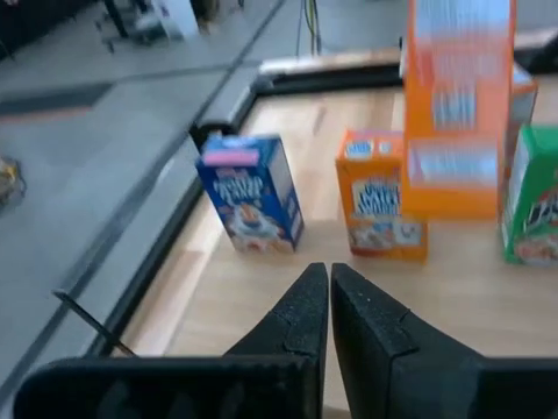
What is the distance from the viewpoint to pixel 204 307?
380mm

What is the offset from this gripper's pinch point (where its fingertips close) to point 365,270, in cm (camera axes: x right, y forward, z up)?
(7.0, 25.5, -3.9)

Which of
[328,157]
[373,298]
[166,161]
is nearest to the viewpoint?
[373,298]

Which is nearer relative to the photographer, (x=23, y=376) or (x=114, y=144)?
(x=23, y=376)

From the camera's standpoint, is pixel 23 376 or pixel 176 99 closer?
pixel 23 376

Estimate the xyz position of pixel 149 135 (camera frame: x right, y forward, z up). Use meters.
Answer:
(-0.895, 2.645, 0.511)

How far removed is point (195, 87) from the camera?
302.4 centimetres

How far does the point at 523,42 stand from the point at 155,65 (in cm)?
350.0

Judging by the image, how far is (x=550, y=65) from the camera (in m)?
0.586

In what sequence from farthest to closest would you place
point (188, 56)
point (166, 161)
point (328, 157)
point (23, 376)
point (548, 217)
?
point (188, 56)
point (166, 161)
point (23, 376)
point (328, 157)
point (548, 217)

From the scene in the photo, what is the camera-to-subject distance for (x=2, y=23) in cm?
459.2

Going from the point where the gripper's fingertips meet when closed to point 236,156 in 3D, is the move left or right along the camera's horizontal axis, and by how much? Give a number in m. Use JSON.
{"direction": "left", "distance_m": 0.052}

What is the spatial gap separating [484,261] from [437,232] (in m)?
0.052

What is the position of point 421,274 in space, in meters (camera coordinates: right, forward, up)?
(0.133, 0.345, -0.060)

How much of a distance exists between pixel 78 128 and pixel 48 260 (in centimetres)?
142.4

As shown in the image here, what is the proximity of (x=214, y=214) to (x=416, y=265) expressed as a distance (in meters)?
0.299

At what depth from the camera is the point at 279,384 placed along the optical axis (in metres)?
0.035

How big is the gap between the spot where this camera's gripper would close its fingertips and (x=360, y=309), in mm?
34

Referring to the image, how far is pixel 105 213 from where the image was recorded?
211.4cm

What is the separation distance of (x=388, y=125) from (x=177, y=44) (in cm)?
381.4

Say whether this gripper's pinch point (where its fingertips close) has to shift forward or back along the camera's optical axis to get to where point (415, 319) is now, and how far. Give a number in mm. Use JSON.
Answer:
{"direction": "back", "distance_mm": 39}

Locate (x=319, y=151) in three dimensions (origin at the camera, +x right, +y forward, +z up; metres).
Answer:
(0.064, 0.595, 0.091)

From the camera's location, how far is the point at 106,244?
73.47 inches

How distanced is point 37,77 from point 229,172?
189.29 inches

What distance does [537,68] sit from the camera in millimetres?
592

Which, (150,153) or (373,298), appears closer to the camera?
(373,298)

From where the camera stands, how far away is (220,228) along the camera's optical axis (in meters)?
0.523
